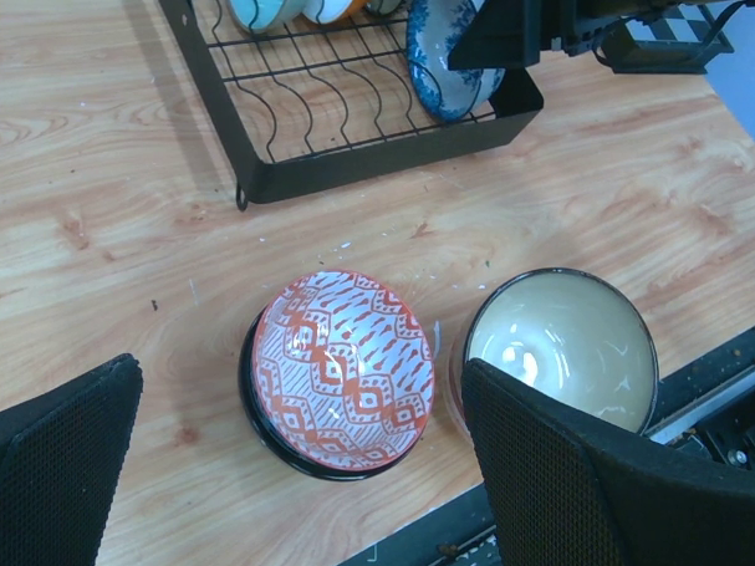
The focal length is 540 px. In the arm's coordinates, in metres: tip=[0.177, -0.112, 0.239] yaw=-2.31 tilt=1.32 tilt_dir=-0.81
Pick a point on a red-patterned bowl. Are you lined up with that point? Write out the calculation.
Red-patterned bowl: pixel (341, 383)
Going straight down, the gripper lands at: (216, 468)
Gap right in the picture ≈ 0.061 m
Gap up in the picture ≈ 0.040 m
Picture right, in the arm's axes = (cos(yaw), sin(yaw)) = (cos(-2.31), sin(-2.31)) = (-0.674, -0.739)
Picture up, in the arm's axes = (-sin(yaw), cos(yaw)) = (0.739, -0.674)
Move = gap right · picture right + gap up · picture up = 0.061 · (-0.674, -0.739) + 0.040 · (0.739, -0.674) = (-0.012, -0.072) m
Target = tip + move = (0.177, -0.112) + (-0.012, -0.072) = (0.165, -0.184) m
Length of the move = √((-0.012)² + (-0.072)²) = 0.073 m
Lined up (within 0.02 m)? 0.073 ≥ 0.02, so no
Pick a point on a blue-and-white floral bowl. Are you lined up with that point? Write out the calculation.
Blue-and-white floral bowl: pixel (452, 91)
Going straight down, the gripper lands at: (216, 468)
Gap right in the picture ≈ 0.184 m
Gap up in the picture ≈ 0.338 m
Picture right, in the arm's axes = (cos(yaw), sin(yaw)) = (cos(-2.31), sin(-2.31)) = (-0.674, -0.739)
Picture up, in the arm's axes = (-sin(yaw), cos(yaw)) = (0.739, -0.674)
Move = gap right · picture right + gap up · picture up = 0.184 · (-0.674, -0.739) + 0.338 · (0.739, -0.674) = (0.126, -0.364) m
Target = tip + move = (0.177, -0.112) + (0.126, -0.364) = (0.303, -0.476) m
Length of the move = √(0.126² + (-0.364)²) = 0.385 m
Lined up (within 0.02 m)? 0.385 ≥ 0.02, so no
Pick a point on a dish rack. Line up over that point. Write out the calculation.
Dish rack: pixel (324, 122)
Going straight down, the gripper lands at: (216, 468)
Gap right in the picture ≈ 0.070 m
Gap up in the picture ≈ 0.305 m
Picture right, in the arm's axes = (cos(yaw), sin(yaw)) = (cos(-2.31), sin(-2.31)) = (-0.674, -0.739)
Picture up, in the arm's axes = (-sin(yaw), cos(yaw)) = (0.739, -0.674)
Move = gap right · picture right + gap up · picture up = 0.070 · (-0.674, -0.739) + 0.305 · (0.739, -0.674) = (0.178, -0.257) m
Target = tip + move = (0.177, -0.112) + (0.178, -0.257) = (0.355, -0.369) m
Length of the move = √(0.178² + (-0.257)²) = 0.313 m
Lined up before the move (within 0.02 m)? 0.313 ≥ 0.02, so no
